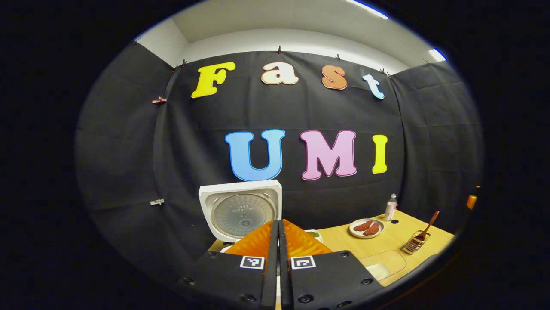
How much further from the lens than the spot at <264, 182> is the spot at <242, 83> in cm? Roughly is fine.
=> 36 cm.
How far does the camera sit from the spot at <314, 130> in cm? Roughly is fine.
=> 75 cm.
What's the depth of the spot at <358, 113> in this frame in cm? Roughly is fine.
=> 76 cm.
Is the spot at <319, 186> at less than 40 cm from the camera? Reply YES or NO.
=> NO.
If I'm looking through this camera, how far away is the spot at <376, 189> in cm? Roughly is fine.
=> 73 cm.
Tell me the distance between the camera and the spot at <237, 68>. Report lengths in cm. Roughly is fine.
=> 72 cm.
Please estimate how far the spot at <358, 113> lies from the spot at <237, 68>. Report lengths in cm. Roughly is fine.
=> 89 cm.
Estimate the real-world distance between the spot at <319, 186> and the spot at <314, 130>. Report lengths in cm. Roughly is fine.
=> 37 cm.
